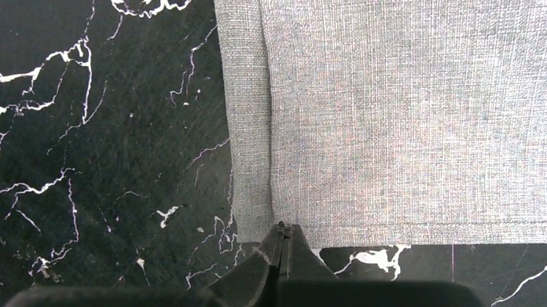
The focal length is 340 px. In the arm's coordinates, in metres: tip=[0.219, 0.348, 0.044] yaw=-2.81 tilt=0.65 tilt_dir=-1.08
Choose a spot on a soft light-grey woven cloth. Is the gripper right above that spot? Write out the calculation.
Soft light-grey woven cloth: at (432, 115)
Going straight down, the gripper lands at: (291, 217)
Gap right in the picture ≈ 0.064 m
Gap up in the picture ≈ 0.049 m
Picture right, in the arm's axes = (cos(yaw), sin(yaw)) = (cos(-2.81), sin(-2.81)) = (-0.946, -0.326)
Picture up, in the arm's axes = (-sin(yaw), cos(yaw)) = (0.326, -0.946)
Move = gap right × picture right + gap up × picture up = 0.064 × (-0.946, -0.326) + 0.049 × (0.326, -0.946) = (-0.045, -0.067) m
Target = tip + move = (0.219, 0.348) + (-0.045, -0.067) = (0.174, 0.281) m
Length of the move = √((-0.045)² + (-0.067)²) = 0.081 m
Lined up (within 0.02 m)? 0.081 ≥ 0.02, so no
